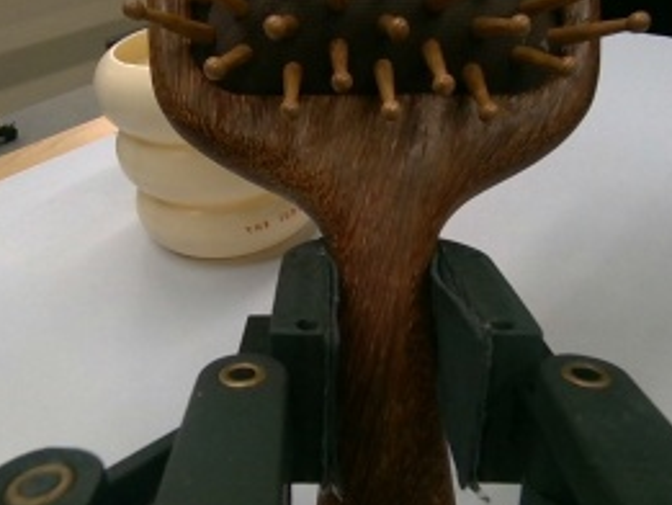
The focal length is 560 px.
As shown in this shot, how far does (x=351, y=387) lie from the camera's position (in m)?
0.080

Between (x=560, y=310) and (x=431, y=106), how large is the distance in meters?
0.184

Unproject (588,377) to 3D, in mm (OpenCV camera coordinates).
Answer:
(28, 14, 63)

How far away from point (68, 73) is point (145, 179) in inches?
52.08

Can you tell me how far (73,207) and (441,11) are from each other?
32.0cm

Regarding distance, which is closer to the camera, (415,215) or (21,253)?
(415,215)

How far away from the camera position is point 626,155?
13.16 inches

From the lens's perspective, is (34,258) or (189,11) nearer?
(189,11)

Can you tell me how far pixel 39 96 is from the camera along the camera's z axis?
134.7 centimetres

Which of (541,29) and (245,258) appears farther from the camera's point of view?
(245,258)

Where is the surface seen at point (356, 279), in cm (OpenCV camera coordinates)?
(0.3, 0.4, 8.2)

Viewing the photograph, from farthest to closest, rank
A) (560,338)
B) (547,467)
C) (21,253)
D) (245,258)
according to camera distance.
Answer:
(21,253)
(245,258)
(560,338)
(547,467)

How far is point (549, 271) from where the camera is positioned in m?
0.258

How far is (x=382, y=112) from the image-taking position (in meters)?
0.075

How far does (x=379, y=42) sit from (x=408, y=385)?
48mm

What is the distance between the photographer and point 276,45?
2.99 inches

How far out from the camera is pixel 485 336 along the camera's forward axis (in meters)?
0.066

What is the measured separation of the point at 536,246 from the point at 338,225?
21.4 centimetres

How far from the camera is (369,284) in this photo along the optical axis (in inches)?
3.20

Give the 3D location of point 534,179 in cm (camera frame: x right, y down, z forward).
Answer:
(11.4, -4.2, 32.3)

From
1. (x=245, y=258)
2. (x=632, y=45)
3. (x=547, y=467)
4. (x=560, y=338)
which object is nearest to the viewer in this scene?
(x=547, y=467)

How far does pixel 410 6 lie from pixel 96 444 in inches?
7.57

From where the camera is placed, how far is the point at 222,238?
271mm
